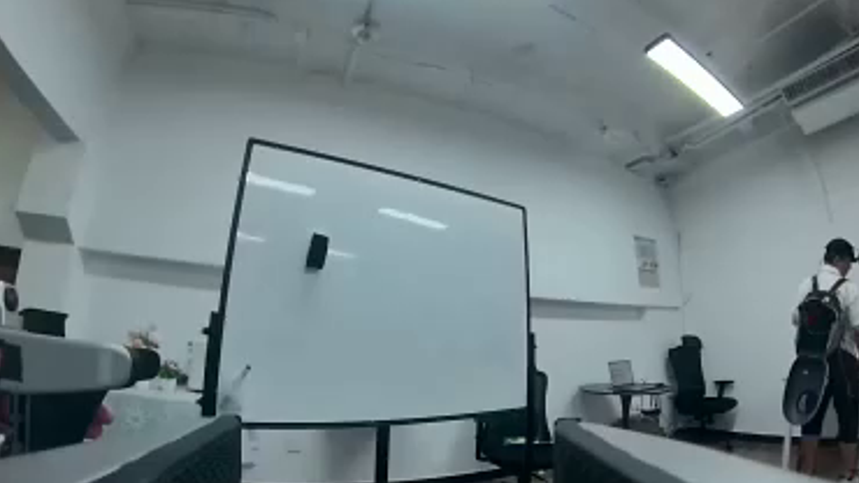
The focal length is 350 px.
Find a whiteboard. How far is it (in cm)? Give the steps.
Location: (381, 289)
Endpoints: (371, 426), (378, 169)
Apparent size = √((378 − 371)² + (426 − 169)²) = 257 px
True size ≈ 94.9 cm
Distance from the camera = focal length × true size ÷ apparent size = 350 × 94.9 ÷ 257 = 129.2 cm
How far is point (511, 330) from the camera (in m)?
1.46
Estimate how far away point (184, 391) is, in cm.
166.6
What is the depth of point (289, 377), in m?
1.07
